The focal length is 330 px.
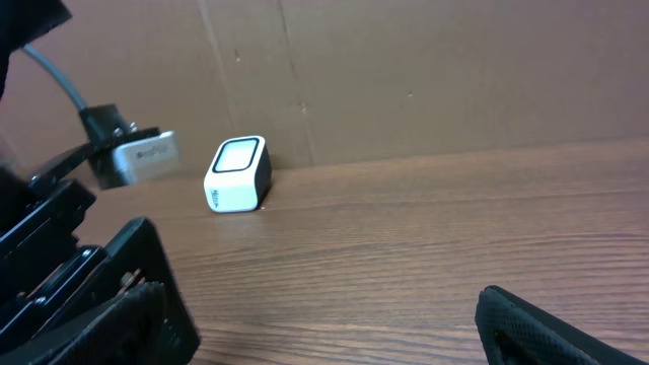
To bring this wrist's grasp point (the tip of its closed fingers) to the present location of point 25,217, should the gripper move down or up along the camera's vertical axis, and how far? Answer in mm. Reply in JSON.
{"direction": "up", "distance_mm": 20}

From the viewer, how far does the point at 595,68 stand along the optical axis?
49.4cm

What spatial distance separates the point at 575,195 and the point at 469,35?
0.278m

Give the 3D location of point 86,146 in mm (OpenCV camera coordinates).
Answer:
(-138, -20, 191)

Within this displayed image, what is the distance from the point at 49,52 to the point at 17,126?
0.245 meters

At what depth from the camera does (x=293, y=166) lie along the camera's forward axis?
0.672m

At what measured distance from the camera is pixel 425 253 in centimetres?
37.1

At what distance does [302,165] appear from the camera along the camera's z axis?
2.192ft

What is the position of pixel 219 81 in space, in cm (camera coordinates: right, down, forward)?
(-19.4, -18.9, 62.4)

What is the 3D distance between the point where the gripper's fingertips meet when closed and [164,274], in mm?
99

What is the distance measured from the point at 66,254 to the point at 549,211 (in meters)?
0.464

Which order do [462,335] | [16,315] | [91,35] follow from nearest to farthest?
1. [16,315]
2. [462,335]
3. [91,35]

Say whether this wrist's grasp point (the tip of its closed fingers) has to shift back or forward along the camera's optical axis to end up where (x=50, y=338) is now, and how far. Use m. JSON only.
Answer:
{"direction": "back", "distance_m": 0.033}

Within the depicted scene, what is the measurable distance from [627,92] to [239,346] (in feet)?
2.124

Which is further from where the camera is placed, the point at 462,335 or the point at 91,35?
the point at 91,35

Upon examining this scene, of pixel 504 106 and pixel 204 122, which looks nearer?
pixel 504 106

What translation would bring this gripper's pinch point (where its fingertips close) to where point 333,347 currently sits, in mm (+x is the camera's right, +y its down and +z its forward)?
(10, 111, 193)

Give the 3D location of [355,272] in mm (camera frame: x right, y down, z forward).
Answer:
(38, 102, 366)

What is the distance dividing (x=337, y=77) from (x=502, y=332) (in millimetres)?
542

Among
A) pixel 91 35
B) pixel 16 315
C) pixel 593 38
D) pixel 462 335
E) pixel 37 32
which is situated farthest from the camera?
pixel 91 35

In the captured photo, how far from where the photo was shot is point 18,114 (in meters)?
0.770

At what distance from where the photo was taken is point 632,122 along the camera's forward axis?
1.691 feet

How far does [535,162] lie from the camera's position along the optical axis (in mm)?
508

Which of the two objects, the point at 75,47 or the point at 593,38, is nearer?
the point at 593,38

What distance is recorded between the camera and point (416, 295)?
322mm

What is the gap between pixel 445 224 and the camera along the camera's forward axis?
41.2 cm

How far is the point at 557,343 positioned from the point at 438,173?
496 millimetres
